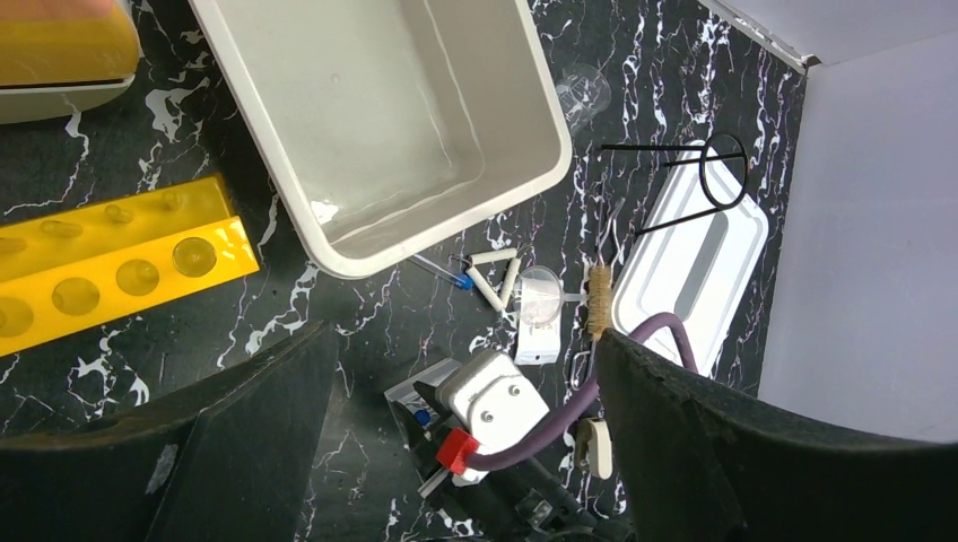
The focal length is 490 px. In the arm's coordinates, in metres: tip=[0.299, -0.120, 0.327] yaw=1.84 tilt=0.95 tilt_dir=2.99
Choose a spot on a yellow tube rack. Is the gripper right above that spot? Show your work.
Yellow tube rack: pixel (107, 259)
Going straight down, the gripper lands at: (286, 283)
Error right in the picture ≈ -0.115 m
Error up in the picture ≈ 0.021 m
Picture right, in the arm's axes = (cos(yaw), sin(yaw)) = (cos(1.84), sin(1.84)) = (-0.266, 0.964)
Picture up, in the arm's axes = (-sin(yaw), cos(yaw)) = (-0.964, -0.266)
Move = error right * picture right + error up * picture up = -0.115 * (-0.266, 0.964) + 0.021 * (-0.964, -0.266) = (0.010, -0.116) m
New position = tip + move = (0.299, -0.120) + (0.010, -0.116) = (0.309, -0.236) m
Distance to move = sqrt(0.010^2 + (-0.116)^2) = 0.116 m
Lined up (within 0.02 m)? 0.116 >= 0.02, so no
